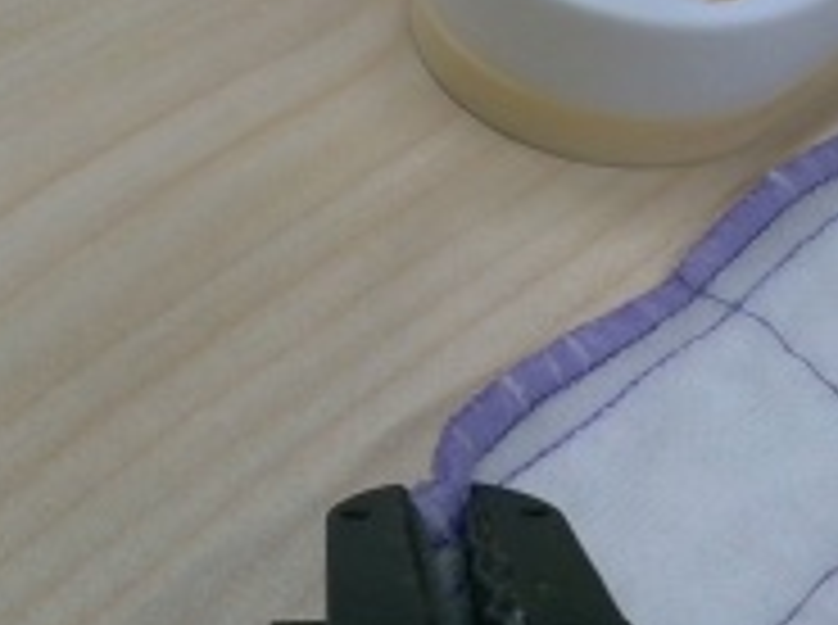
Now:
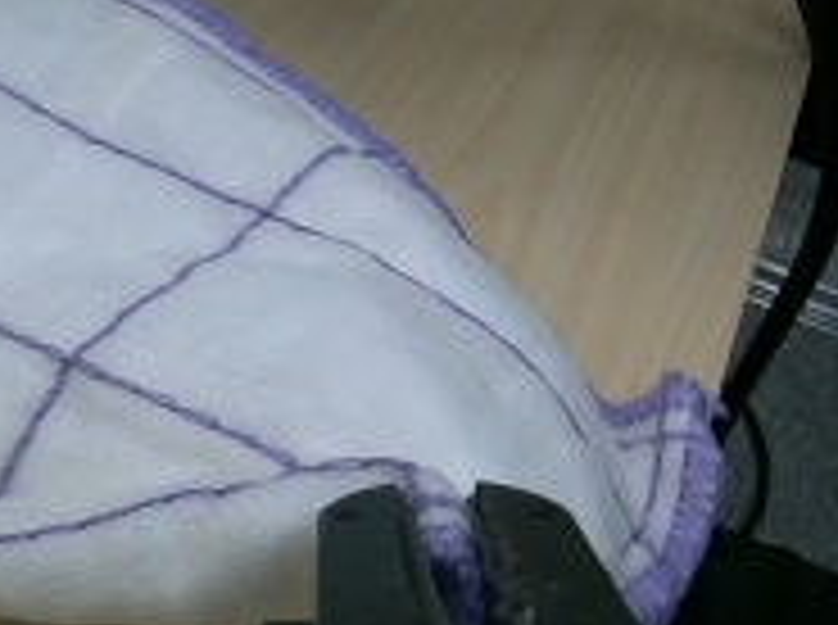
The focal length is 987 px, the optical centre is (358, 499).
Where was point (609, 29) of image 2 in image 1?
out of view
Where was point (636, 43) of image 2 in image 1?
out of view
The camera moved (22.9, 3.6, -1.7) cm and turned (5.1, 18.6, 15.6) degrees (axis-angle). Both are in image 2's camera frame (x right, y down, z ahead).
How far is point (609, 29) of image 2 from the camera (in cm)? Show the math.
In image 1: out of view, so can't triangulate
Depth ≈ 28.1 cm
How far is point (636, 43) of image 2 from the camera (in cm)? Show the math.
In image 1: out of view, so can't triangulate
Depth ≈ 27.9 cm
